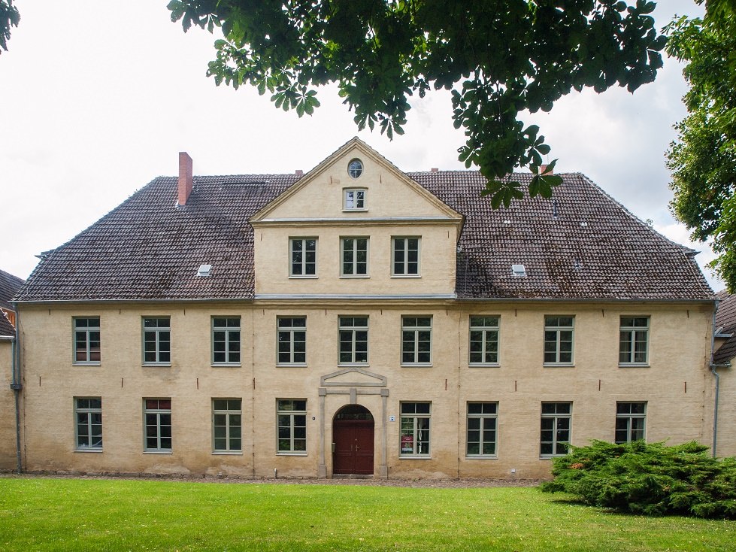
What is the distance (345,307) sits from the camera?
20860 millimetres

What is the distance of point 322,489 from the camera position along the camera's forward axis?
55.6 ft

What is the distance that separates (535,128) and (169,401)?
1801 centimetres

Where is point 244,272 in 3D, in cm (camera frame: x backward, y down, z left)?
(-2171, -12, 448)

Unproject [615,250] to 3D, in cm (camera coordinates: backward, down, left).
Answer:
(-2188, -92, -906)

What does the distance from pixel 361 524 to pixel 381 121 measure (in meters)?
7.34

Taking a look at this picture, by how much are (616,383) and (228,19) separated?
59.2 ft

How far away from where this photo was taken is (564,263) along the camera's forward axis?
21527 millimetres

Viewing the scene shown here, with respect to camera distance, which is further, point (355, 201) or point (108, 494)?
point (355, 201)

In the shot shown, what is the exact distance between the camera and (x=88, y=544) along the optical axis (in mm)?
9222

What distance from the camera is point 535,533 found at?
33.6 feet

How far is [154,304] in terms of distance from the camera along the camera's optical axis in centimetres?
2135

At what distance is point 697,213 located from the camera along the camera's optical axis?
21.8 meters

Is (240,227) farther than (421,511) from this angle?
Yes

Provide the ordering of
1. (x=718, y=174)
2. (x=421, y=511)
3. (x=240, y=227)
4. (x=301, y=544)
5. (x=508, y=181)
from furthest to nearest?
(x=240, y=227) → (x=718, y=174) → (x=421, y=511) → (x=301, y=544) → (x=508, y=181)

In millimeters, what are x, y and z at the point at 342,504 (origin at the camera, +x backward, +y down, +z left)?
(-13563, 5178, 580)

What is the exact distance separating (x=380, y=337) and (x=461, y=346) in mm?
2827

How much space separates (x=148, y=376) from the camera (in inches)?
837

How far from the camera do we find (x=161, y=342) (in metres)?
21.5

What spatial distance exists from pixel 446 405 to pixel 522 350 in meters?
3.22

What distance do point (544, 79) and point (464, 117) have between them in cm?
104

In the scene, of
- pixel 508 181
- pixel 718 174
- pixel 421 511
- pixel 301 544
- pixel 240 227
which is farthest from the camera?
pixel 240 227

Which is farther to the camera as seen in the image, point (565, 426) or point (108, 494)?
point (565, 426)
